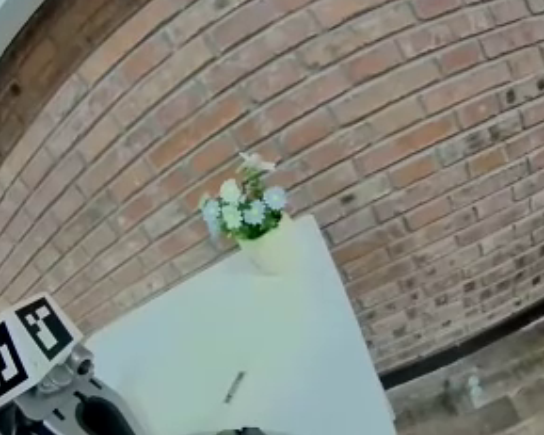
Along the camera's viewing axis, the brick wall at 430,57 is 0.547 m out.
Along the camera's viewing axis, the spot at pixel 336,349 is 0.300 m out.
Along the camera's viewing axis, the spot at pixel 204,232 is 0.670 m out.
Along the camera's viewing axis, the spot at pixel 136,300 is 0.734 m out.
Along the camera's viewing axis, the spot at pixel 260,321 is 0.417 m out.
